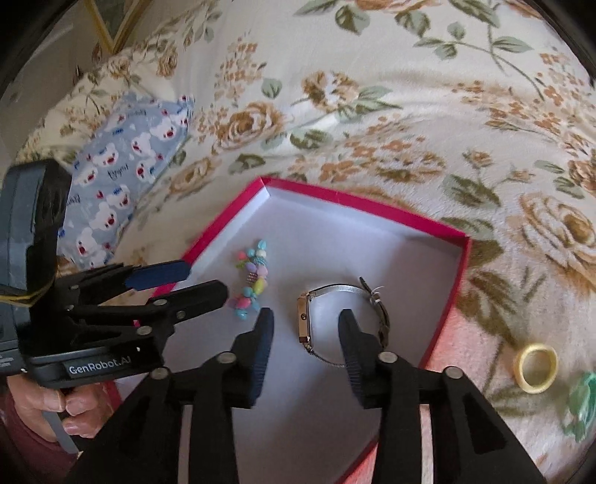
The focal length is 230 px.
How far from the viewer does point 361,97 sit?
0.302 metres

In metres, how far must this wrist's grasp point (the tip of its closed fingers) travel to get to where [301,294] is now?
0.039

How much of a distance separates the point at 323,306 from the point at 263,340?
0.069 metres

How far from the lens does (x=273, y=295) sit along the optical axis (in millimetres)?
176

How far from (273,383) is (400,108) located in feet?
1.229

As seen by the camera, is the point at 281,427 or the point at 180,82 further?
the point at 180,82

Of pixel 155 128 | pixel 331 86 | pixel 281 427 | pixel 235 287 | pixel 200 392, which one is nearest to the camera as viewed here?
pixel 200 392

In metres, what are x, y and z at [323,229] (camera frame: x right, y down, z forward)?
(0.019, -0.022, 0.196)

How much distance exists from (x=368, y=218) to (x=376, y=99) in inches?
10.05

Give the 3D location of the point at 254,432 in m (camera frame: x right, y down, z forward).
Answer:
(-0.032, 0.120, 0.118)

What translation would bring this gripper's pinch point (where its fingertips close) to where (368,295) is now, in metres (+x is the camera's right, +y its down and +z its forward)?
(0.044, -0.009, 0.022)

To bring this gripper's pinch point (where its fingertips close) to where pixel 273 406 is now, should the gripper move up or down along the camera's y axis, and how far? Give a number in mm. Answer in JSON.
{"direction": "down", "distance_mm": 62}

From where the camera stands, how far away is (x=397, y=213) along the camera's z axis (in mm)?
161

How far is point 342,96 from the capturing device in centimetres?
30.8

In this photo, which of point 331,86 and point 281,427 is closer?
point 281,427

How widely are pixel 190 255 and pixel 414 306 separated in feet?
0.641

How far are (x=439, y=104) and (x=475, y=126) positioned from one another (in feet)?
0.229

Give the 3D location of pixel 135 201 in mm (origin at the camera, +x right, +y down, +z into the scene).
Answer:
(-412, -132, 445)

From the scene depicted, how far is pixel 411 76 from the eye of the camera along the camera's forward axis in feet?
0.789

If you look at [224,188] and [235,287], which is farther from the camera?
[224,188]

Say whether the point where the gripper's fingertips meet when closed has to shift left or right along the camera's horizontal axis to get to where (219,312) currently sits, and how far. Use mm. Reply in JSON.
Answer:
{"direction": "left", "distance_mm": 71}

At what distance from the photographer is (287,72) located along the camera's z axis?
1.017 feet

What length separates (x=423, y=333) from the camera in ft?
0.410

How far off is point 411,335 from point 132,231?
1.741 ft

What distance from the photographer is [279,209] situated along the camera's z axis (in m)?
0.229

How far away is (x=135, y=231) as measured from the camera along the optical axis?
0.389 m

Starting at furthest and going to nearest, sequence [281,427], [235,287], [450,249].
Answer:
[235,287] → [450,249] → [281,427]
